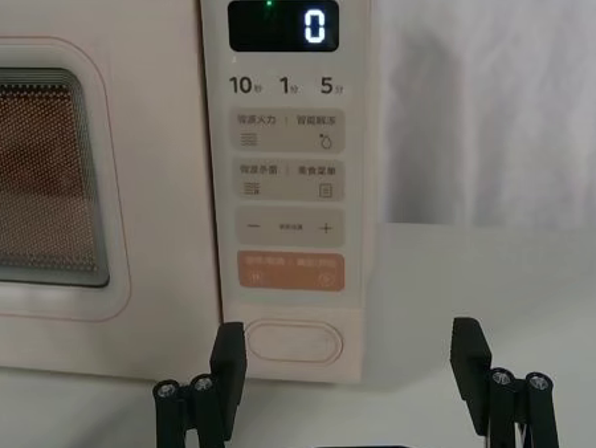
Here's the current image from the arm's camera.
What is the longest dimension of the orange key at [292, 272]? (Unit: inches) ~2.3 inches
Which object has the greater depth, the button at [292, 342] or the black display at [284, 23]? The button
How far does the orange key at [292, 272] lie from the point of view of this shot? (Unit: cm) ~28.8 centimeters
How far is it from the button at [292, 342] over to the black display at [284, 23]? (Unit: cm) ~17.9 centimeters
